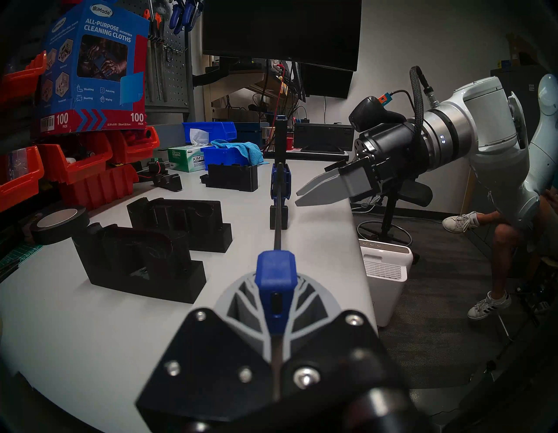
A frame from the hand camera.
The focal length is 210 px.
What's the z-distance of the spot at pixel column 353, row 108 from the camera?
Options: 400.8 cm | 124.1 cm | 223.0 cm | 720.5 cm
223.0 cm
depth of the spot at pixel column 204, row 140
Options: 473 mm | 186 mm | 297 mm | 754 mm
754 mm
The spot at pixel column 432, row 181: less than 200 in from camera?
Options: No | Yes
Yes
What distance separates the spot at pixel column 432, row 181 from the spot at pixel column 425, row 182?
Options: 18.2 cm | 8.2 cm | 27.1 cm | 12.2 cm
8.2 cm
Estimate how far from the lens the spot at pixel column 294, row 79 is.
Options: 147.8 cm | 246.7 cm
147.8 cm
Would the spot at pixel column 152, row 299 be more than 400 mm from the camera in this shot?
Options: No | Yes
No
